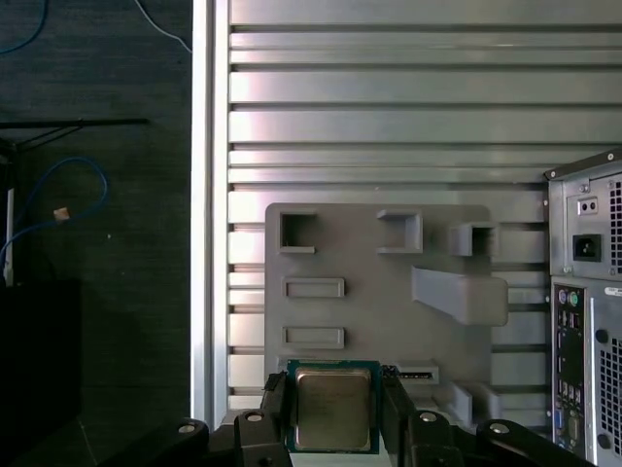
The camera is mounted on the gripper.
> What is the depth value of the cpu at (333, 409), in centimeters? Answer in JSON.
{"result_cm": 14.8}
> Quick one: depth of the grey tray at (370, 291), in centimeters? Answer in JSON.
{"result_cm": 36.9}
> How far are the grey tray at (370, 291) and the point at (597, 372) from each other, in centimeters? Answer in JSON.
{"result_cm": 19.3}
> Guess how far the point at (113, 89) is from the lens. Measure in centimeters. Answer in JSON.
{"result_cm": 125.5}
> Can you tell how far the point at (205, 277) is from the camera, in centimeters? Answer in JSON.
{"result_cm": 37.6}
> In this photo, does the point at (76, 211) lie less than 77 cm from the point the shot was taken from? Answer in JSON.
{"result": false}
